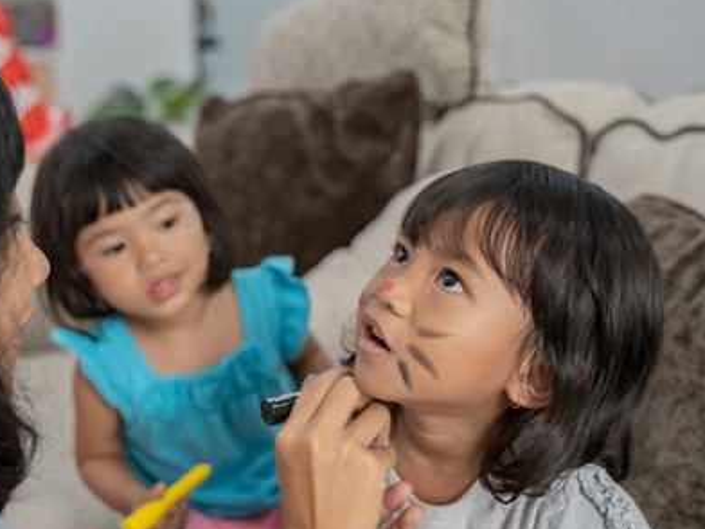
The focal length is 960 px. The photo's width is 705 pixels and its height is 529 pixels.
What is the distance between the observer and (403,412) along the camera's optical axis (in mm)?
883

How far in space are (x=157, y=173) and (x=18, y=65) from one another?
5.57 feet

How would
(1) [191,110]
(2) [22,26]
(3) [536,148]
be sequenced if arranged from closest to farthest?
(3) [536,148]
(1) [191,110]
(2) [22,26]

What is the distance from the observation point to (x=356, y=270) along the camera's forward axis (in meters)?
1.28

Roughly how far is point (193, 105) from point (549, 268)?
3528mm

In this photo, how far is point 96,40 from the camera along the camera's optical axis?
470 cm

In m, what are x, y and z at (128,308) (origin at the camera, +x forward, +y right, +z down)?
(1.15, -0.27, 0.05)

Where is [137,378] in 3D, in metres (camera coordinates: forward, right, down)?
(1.18, -0.27, 0.14)

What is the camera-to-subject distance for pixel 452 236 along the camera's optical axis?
0.77 meters

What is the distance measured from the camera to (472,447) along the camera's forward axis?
860 millimetres

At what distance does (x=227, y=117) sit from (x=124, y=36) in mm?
3211

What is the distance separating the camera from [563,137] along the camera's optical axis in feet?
4.59

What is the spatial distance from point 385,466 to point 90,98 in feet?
14.3

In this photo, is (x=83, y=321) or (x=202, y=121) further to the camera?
(x=202, y=121)

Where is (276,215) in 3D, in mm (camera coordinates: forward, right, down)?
(1658, -132, -86)

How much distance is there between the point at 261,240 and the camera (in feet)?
5.44

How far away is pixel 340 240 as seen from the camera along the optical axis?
1639mm

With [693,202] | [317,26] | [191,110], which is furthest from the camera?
[191,110]

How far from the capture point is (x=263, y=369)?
1221 mm

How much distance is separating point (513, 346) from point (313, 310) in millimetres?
619

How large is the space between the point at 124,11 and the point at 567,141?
12.4ft

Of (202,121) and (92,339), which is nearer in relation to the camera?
(92,339)

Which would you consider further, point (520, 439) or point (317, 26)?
point (317, 26)
